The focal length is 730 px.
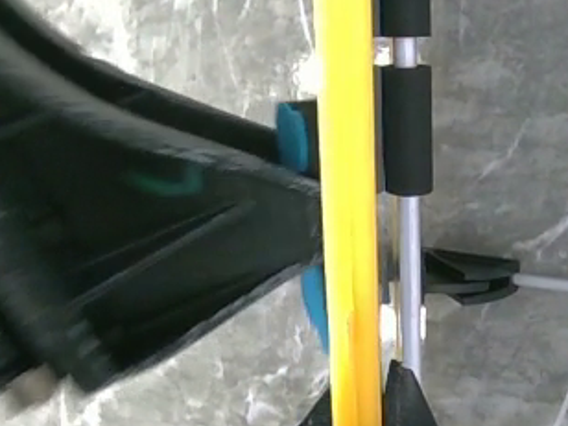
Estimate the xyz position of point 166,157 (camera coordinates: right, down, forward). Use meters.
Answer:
(-0.026, -0.012, 0.178)

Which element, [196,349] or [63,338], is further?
[196,349]

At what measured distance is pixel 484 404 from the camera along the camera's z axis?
298 mm

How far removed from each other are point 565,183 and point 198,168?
5.84 inches

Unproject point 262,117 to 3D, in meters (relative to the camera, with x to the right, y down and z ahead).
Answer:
(-0.008, -0.043, 0.341)

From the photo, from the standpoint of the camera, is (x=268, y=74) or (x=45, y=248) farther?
(x=268, y=74)

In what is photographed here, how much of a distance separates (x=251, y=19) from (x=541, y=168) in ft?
0.477

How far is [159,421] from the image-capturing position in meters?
0.428

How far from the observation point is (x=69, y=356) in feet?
0.567

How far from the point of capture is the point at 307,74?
32.2 centimetres

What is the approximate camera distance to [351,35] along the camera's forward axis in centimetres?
7.7

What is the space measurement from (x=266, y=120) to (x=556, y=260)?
145 millimetres

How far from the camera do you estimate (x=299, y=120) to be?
203 mm

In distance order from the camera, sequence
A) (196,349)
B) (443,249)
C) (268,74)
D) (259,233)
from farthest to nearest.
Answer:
1. (196,349)
2. (268,74)
3. (443,249)
4. (259,233)

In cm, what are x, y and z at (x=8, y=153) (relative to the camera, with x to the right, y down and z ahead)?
(-5.7, -1.2, 16.6)

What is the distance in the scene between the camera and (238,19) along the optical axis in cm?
33.8

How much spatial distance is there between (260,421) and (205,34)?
0.194 metres

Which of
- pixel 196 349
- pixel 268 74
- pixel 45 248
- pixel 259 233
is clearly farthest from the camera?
pixel 196 349

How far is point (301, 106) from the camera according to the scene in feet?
0.678

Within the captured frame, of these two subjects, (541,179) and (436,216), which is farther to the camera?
(436,216)

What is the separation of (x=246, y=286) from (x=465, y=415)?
158mm

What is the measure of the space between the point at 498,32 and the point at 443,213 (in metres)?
0.073

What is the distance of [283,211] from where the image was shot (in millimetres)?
190
